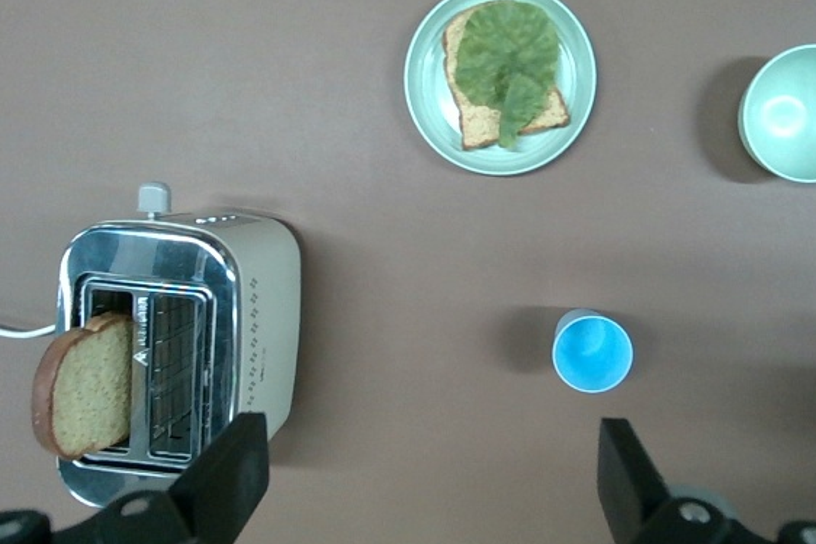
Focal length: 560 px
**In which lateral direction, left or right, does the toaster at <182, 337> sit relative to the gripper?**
left

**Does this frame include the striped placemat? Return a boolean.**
false

